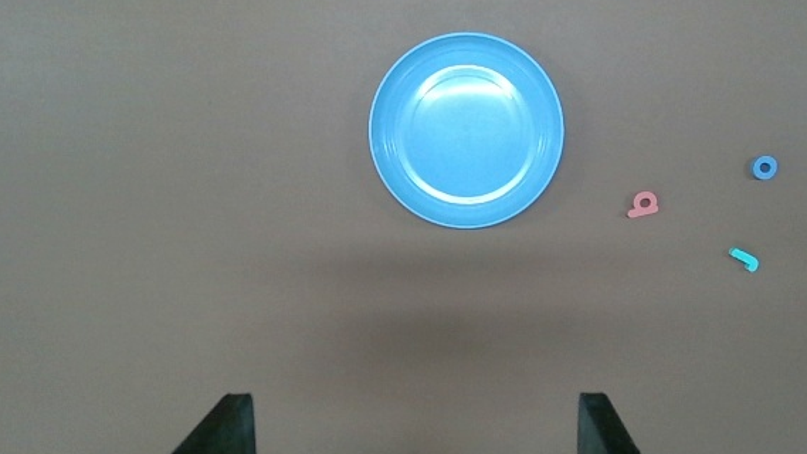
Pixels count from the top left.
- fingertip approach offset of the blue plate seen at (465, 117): 421 mm
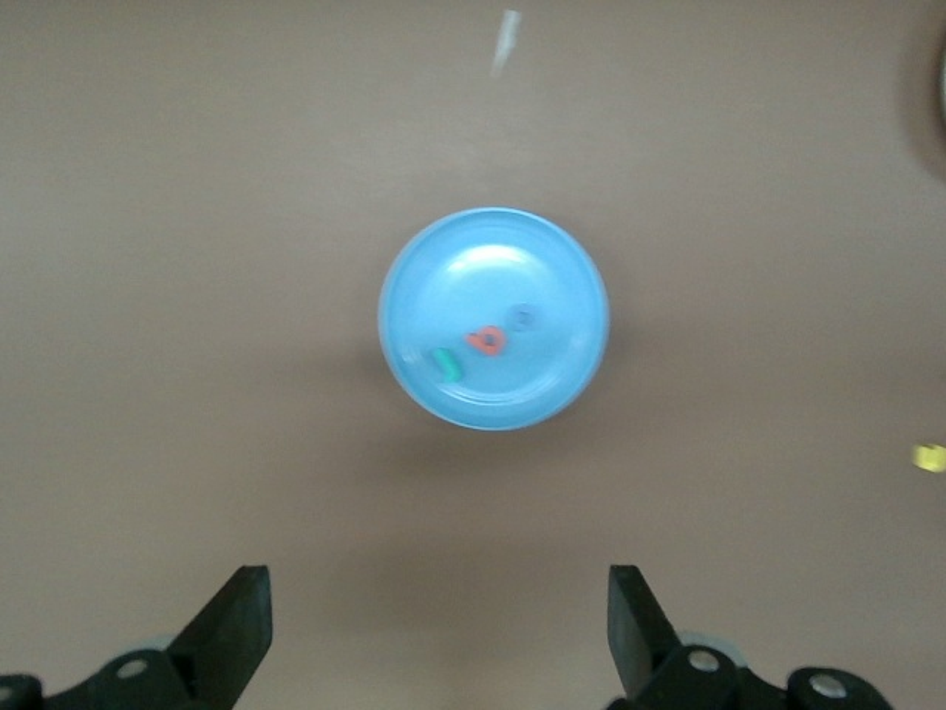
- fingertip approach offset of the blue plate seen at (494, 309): 366 mm
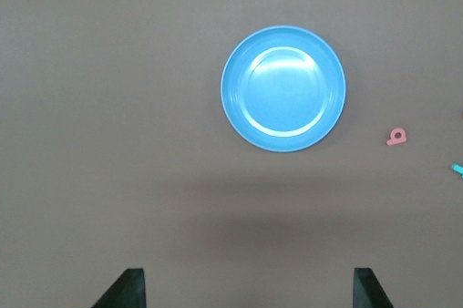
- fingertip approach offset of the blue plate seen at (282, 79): 424 mm
